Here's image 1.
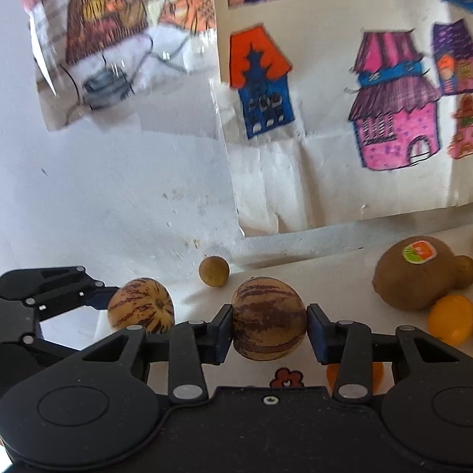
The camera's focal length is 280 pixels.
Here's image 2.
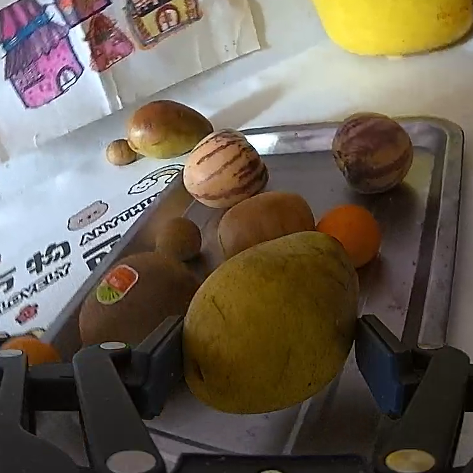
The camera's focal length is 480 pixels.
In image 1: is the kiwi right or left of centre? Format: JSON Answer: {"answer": "right"}
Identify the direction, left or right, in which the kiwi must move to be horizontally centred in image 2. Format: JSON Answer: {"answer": "right"}
